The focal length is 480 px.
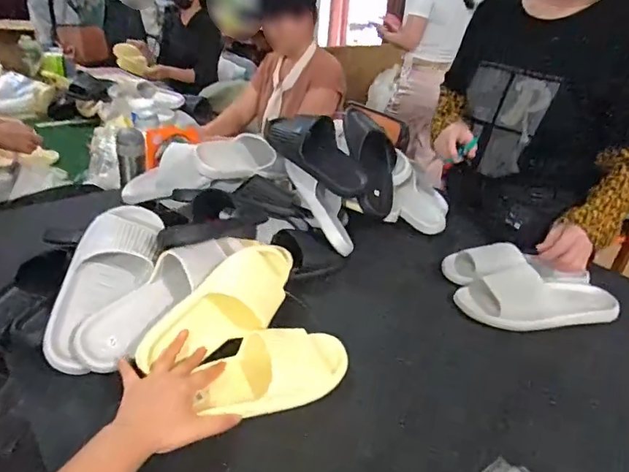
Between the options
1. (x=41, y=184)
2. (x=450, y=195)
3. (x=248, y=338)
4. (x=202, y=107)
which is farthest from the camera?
(x=202, y=107)

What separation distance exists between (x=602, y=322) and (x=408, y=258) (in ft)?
1.112

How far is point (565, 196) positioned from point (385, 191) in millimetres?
383

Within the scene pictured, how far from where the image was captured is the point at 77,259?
2.202 feet

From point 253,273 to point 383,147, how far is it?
50.0 cm

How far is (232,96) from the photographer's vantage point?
2.353 meters

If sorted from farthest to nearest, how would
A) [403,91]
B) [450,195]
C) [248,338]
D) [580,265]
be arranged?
[403,91] > [450,195] > [580,265] > [248,338]

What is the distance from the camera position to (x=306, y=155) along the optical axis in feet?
3.090

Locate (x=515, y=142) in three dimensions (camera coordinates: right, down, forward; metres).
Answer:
(0.426, -0.197, 1.018)

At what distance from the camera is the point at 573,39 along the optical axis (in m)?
0.999

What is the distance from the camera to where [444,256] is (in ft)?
3.137

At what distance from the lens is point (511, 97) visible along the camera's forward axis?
40.30 inches

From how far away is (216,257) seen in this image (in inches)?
27.33

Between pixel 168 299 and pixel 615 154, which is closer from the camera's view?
pixel 168 299

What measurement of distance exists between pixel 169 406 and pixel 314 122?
628 millimetres

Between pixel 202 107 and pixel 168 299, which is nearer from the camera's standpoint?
pixel 168 299

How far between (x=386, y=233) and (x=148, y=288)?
51.3 cm

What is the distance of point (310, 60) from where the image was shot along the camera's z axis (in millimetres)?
1769

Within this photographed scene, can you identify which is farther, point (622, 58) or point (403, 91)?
point (403, 91)

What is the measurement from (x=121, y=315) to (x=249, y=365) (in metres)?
0.183

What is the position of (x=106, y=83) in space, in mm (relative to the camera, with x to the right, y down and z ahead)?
(-895, -655, 2064)

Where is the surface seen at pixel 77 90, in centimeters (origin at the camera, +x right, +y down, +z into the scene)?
(-100.4, -61.5, 203.7)

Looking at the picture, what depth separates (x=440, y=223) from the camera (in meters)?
1.043
